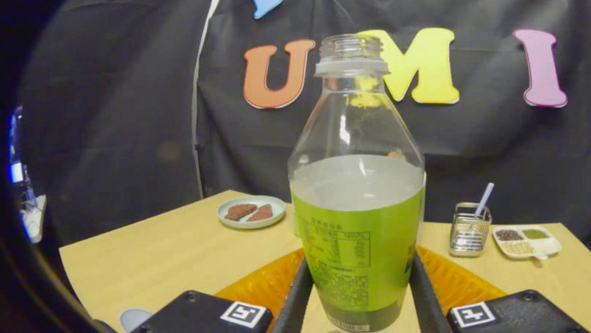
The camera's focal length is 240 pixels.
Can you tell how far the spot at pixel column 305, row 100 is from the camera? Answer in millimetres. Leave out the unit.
774
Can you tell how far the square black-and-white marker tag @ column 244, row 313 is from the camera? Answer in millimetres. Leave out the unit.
73
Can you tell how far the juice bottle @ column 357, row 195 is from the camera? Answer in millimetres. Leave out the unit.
88
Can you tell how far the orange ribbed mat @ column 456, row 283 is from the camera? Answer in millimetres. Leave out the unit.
82
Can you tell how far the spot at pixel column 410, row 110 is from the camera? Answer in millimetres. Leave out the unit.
597
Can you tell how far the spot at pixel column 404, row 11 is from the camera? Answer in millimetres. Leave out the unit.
538
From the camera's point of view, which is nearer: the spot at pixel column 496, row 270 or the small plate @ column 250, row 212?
spot at pixel column 496, row 270
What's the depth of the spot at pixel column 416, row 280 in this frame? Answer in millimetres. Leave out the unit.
104
